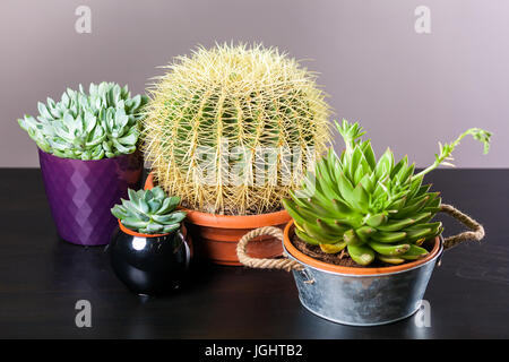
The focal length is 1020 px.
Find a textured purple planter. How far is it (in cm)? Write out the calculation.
Pixel: (87, 194)
Endpoints: (54, 222), (138, 152)
Apparent span = sqrt((138 - 54)^2 + (222 - 152)^2) = 109 px
Real span ≈ 13.0 cm
Distance from the camera = focal length * real span / apparent span = 1020 * 13.0 / 109 = 121.7 cm
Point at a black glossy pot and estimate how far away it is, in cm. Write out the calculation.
Pixel: (149, 259)
Endpoints: (110, 255), (188, 264)
Apparent span = sqrt((188 - 110)^2 + (264 - 255)^2) = 79 px
Real span ≈ 8.4 cm
Distance from the camera = focal length * real span / apparent span = 1020 * 8.4 / 79 = 108.5 cm
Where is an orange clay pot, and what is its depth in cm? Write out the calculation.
Pixel: (230, 233)
Endpoints: (145, 188), (281, 244)
Apparent span = sqrt((281 - 145)^2 + (244 - 188)^2) = 147 px
Real span ≈ 16.7 cm
Distance from the camera = focal length * real span / apparent span = 1020 * 16.7 / 147 = 115.9 cm
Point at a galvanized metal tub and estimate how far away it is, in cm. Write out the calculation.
Pixel: (362, 289)
Endpoints: (298, 289), (424, 290)
Apparent span = sqrt((424 - 298)^2 + (290 - 289)^2) = 126 px
Real span ≈ 12.8 cm
Distance from the camera = focal length * real span / apparent span = 1020 * 12.8 / 126 = 103.6 cm
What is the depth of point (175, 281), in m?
1.102
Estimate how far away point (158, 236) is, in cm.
108.8
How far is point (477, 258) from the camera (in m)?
1.194
